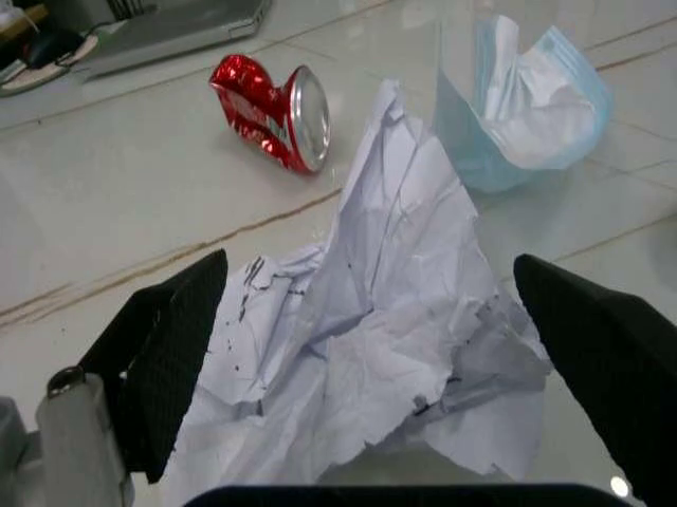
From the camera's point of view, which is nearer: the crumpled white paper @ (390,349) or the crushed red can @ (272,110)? The crumpled white paper
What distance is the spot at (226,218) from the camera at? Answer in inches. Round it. 10 inches
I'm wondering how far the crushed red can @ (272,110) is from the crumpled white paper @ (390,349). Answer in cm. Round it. 18 centimetres
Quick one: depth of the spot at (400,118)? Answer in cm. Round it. 15 centimetres
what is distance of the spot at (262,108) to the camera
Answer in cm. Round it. 26 centimetres
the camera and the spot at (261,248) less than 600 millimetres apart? Yes
